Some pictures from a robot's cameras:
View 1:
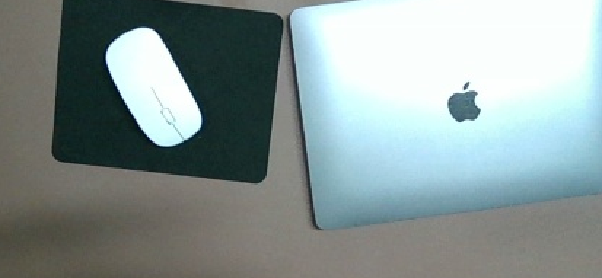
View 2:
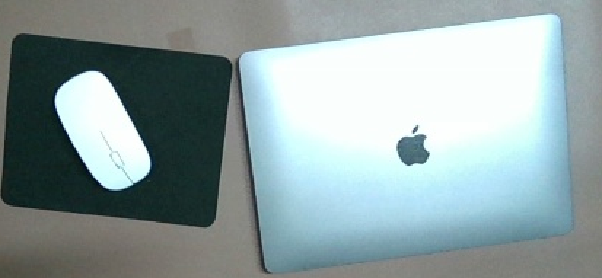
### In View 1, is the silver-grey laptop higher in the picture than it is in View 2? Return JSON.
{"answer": "yes"}

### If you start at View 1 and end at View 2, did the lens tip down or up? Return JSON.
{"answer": "up"}

